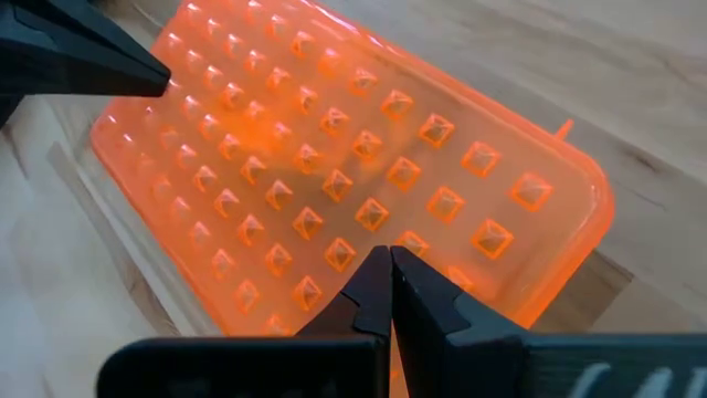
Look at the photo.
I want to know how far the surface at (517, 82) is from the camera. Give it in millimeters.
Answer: 153 millimeters, roughly.
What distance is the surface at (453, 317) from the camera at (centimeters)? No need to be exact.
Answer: The camera is 6 centimeters from the surface at (453, 317).
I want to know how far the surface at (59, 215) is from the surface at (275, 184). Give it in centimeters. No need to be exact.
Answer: approx 21 centimeters
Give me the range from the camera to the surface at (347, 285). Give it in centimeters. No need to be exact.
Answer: I'd estimate 8 centimeters.
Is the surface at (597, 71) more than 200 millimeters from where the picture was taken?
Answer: No.
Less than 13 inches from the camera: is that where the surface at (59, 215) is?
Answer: Yes.
